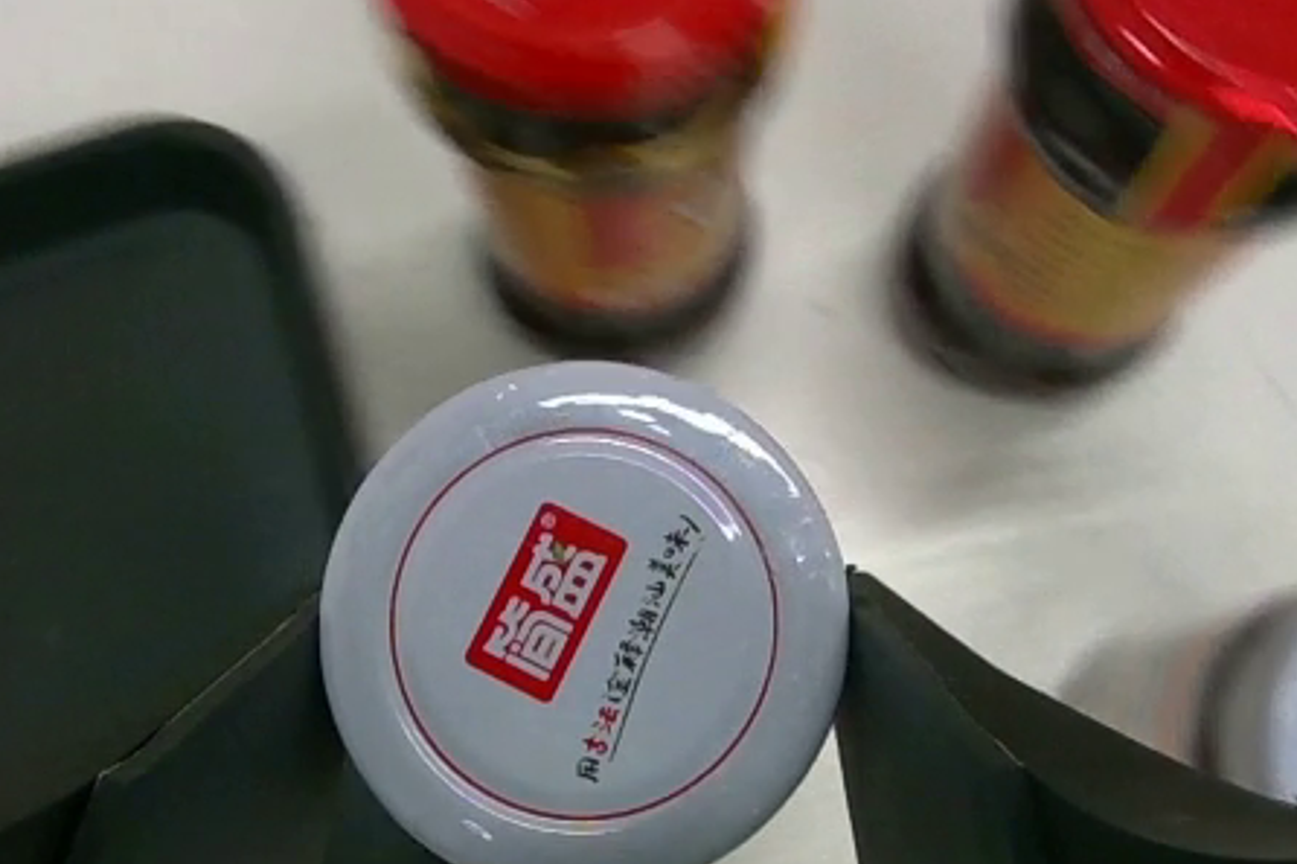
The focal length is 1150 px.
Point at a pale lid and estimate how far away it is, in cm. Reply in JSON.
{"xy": [585, 609], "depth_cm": 12.9}
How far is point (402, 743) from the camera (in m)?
0.129
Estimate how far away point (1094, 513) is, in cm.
27.2
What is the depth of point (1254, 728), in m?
0.172
